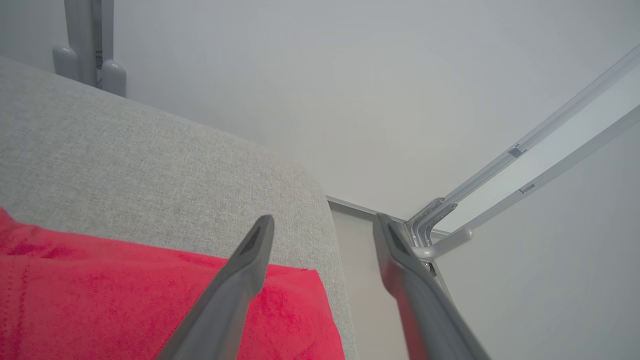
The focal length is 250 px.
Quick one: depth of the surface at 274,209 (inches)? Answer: 9.5 in.
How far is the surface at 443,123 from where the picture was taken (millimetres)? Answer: 616 mm.
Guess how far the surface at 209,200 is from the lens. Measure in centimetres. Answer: 20.5 cm.
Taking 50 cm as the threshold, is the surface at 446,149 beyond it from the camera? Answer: Yes.
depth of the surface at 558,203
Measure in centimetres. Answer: 59.6 cm.
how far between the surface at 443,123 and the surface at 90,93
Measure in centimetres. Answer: 66.2 cm.
